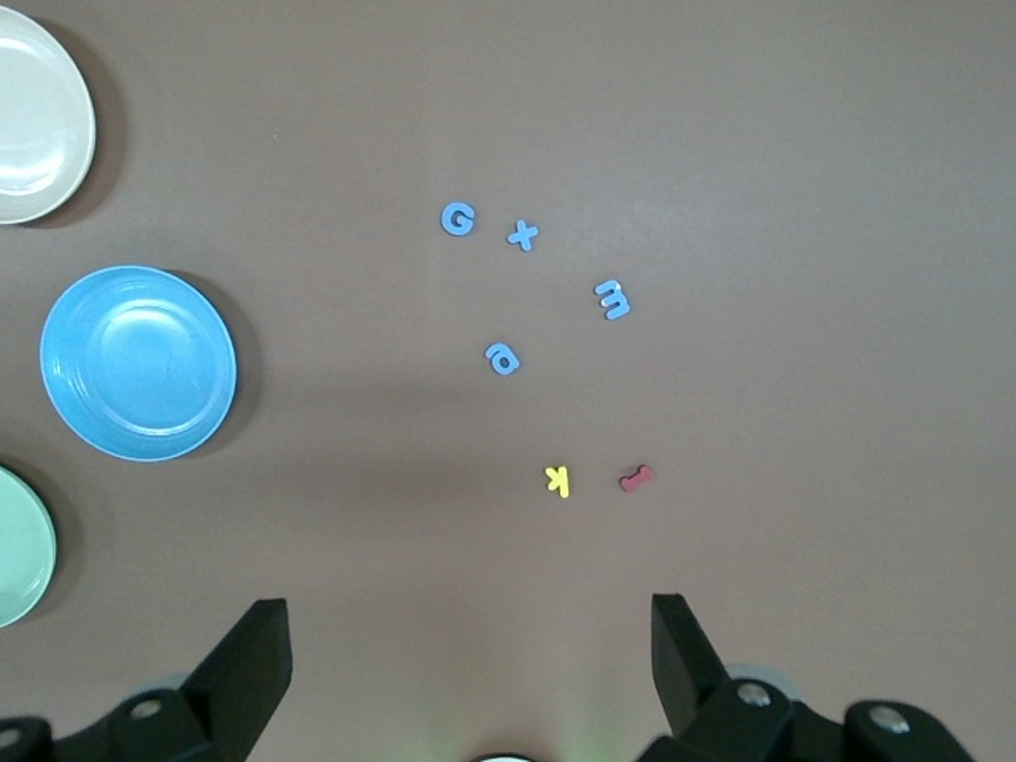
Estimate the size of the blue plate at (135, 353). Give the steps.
Physical size ≈ 19.9 cm
Edge pixels: (65, 291), (210, 436)
Size in pixels = √((210 − 65)² + (436 − 291)²) = 205 px
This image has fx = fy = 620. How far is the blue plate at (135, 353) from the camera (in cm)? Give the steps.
Distance = focal length × physical size / size in pixels = 620 × 19.9 / 205 = 60.2 cm
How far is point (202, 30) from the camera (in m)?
0.586
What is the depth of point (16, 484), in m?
0.639
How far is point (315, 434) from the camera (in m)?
0.645
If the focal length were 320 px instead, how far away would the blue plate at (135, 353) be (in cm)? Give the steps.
Distance = focal length × physical size / size in pixels = 320 × 19.9 / 205 = 31.1 cm
